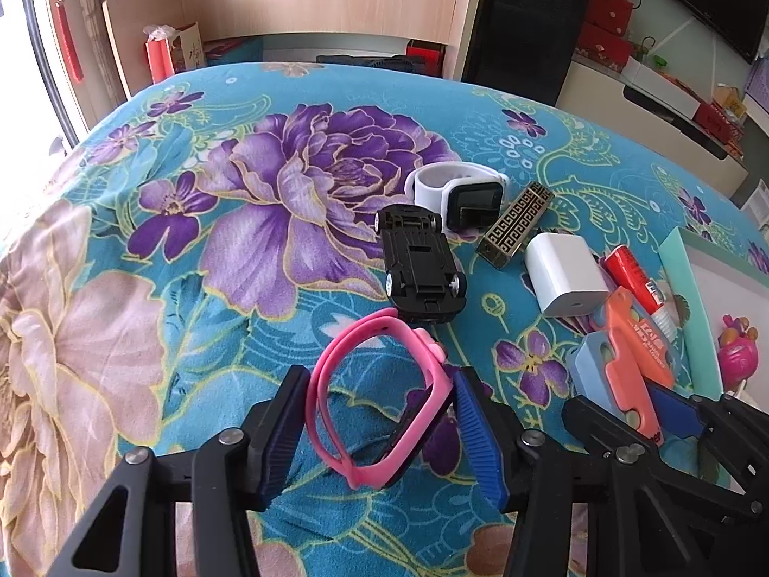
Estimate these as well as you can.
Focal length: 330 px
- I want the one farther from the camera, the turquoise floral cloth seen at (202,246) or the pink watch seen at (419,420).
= turquoise floral cloth
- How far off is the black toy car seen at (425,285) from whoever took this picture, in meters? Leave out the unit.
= 0.145
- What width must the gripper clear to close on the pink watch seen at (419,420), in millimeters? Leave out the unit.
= 50
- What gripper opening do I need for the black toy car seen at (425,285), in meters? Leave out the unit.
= 0.033
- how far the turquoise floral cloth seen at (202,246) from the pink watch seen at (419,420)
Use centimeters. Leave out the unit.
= 15.1
